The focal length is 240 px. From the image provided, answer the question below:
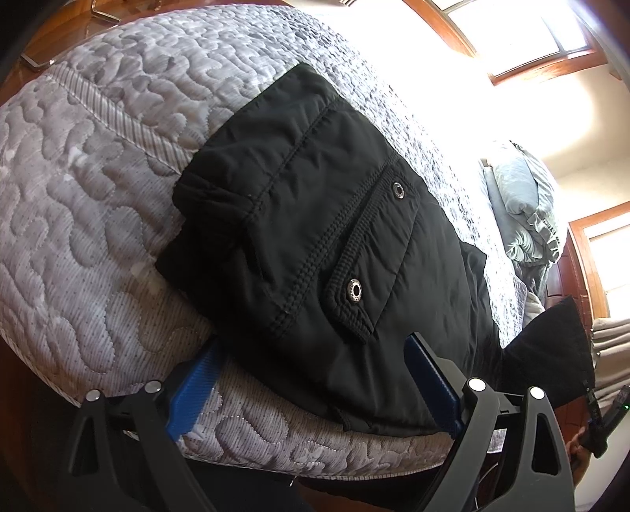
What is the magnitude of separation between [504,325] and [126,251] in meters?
0.91

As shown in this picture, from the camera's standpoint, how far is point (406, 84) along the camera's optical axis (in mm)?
660

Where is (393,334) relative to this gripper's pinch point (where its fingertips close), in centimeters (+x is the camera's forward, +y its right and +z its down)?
(0.8, 4.9, 0.7)

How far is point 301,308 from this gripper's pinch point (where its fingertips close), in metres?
0.03

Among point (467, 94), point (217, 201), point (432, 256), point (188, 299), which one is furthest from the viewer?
point (467, 94)

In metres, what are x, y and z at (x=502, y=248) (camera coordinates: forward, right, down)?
(0.891, 0.894, -0.087)

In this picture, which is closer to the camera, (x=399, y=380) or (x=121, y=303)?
(x=121, y=303)

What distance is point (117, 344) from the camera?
79 mm

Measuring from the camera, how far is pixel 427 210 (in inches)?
7.09

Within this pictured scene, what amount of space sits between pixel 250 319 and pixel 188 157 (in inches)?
4.03

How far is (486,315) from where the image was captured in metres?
0.30

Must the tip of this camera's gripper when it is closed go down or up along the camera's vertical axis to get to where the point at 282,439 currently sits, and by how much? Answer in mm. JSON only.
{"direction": "down", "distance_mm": 67}

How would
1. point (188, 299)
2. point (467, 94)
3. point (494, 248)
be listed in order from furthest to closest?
point (467, 94) → point (494, 248) → point (188, 299)

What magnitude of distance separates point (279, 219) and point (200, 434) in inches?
4.47

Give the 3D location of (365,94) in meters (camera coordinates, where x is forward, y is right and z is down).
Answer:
(0.325, 0.087, -0.290)

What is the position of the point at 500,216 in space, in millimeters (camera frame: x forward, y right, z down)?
(983, 989, -269)

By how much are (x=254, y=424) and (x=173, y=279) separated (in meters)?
0.09

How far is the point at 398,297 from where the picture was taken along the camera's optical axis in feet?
0.47

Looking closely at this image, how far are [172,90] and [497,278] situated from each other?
937 millimetres

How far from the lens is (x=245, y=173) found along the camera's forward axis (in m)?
0.09

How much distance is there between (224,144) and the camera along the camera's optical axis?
0.09 metres

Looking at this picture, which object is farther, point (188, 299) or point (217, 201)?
point (188, 299)

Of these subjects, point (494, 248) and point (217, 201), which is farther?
point (494, 248)

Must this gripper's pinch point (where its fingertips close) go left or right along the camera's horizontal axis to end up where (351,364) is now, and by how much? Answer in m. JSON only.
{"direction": "right", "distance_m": 0.020}

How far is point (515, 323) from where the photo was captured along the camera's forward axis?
783 mm

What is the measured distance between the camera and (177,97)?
0.375ft

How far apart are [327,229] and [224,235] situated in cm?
5.3
